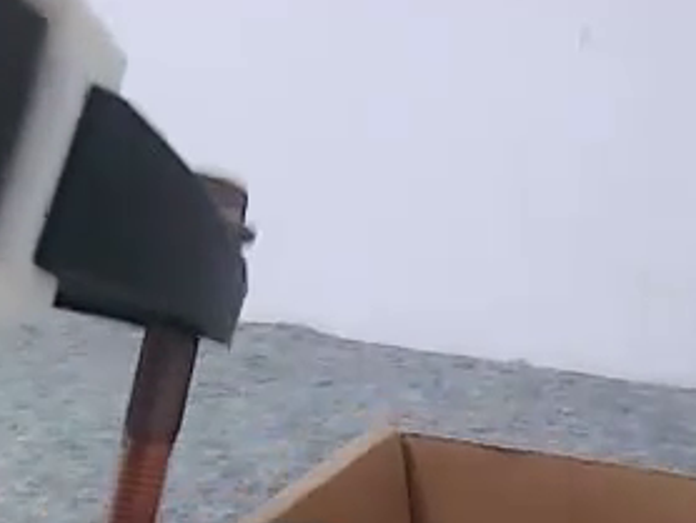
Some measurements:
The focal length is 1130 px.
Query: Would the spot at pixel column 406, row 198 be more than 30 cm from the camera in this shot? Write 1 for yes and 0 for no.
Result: 1
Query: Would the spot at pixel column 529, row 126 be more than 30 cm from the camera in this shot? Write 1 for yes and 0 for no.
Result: 1
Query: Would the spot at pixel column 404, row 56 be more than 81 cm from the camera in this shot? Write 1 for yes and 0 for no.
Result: 0
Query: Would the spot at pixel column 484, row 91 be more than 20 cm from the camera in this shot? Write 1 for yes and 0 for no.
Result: 1
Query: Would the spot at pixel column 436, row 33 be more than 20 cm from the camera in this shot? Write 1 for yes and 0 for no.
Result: 1
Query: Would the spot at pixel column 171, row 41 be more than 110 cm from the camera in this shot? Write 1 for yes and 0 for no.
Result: 0
